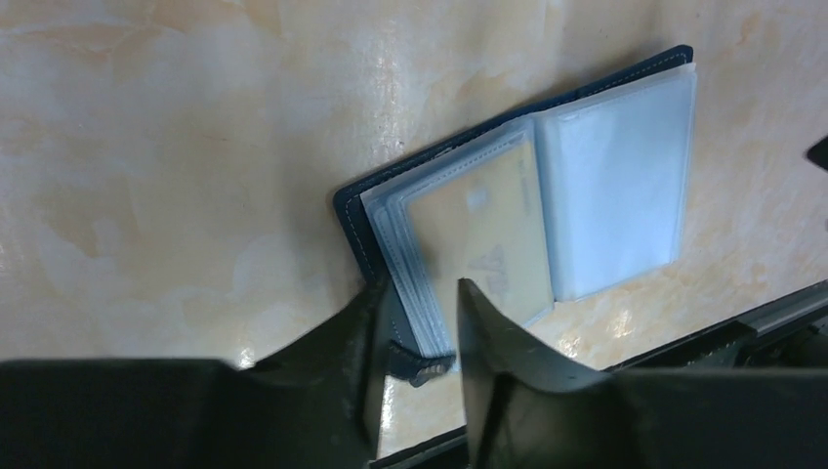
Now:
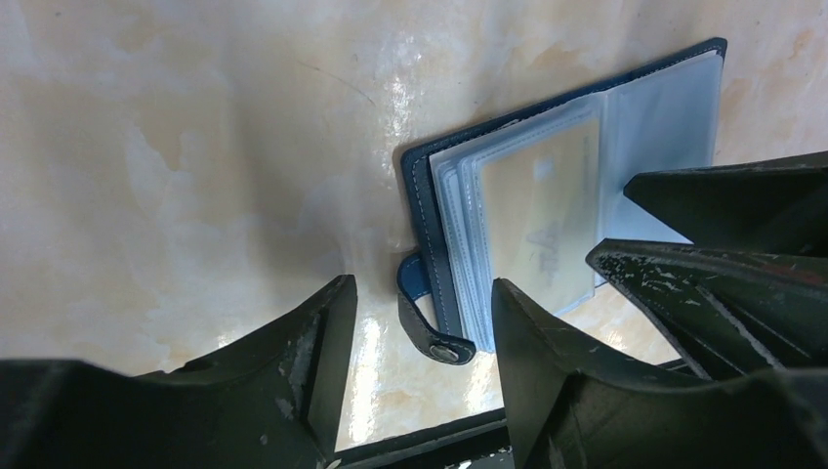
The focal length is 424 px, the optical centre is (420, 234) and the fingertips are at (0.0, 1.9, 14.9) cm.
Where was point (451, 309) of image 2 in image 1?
[406, 335]
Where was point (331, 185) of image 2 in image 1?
[262, 244]
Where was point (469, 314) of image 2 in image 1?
[423, 338]
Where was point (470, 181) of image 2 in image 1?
[400, 216]
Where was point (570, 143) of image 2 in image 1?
[504, 168]
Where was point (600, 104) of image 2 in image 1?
[532, 126]
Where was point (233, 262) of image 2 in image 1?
[173, 331]
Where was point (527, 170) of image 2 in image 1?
[460, 200]
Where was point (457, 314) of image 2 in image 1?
[413, 339]
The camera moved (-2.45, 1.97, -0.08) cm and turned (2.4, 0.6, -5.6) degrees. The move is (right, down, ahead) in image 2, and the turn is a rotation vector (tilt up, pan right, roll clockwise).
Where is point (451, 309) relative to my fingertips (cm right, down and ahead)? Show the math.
Match in image 1: (406, 335)
Lens distortion: small
With the camera's turn undone = (406, 335) rotated by (-2.4, -0.6, 5.6) degrees = (391, 352)
Disparity in x = 391 - 451 = -60 px
Pixels from centre = 391 - 420 = -29 px
Depth = (focal length * move right - pixels from centre * move ahead) / disparity = (424 * (-2.45) - (-29) * (-0.08)) / (-60) = (-1038.8 - 2.32) / (-60) = -1041.12 / (-60) = 17.4 cm
Right of the camera = (x - centre x) * depth / focal length = (451 - 420) * 17.4 / 424 = 1.3 cm
Down from the camera = (y - centre y) * depth / focal length = (309 - 234) * 17.4 / 424 = 3.1 cm
From the fingertips = (right, down, depth) - fingertips = (1.3, 3.1, 17.4) - (0.0, 1.9, 14.9) = (1.3, 1.2, 2.5) cm
If I closed now, would that point be between the fingertips? no
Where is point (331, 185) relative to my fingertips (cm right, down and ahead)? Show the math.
Match in image 1: (262, 244)
Lens distortion: small
With the camera's turn undone = (262, 244) rotated by (-2.4, -0.6, 5.6) degrees = (256, 246)
Disparity in x = 256 - 331 = -75 px
Pixels from centre = 256 - 420 = -164 px
Depth = (focal length * move right - pixels from centre * move ahead) / disparity = (424 * (-2.45) - (-164) * (-0.08)) / (-75) = (-1038.8 - 13.12) / (-75) = -1051.92 / (-75) = 14.0 cm
Right of the camera = (x - centre x) * depth / focal length = (331 - 420) * 14.0 / 424 = -2.9 cm
Down from the camera = (y - centre y) * depth / focal length = (185 - 234) * 14.0 / 424 = -1.6 cm
From the fingertips = (right, down, depth) - fingertips = (-2.9, -1.6, 14.0) - (0.0, 1.9, 14.9) = (-2.9, -3.5, -0.9) cm
If I closed now, would that point be between the fingertips? no
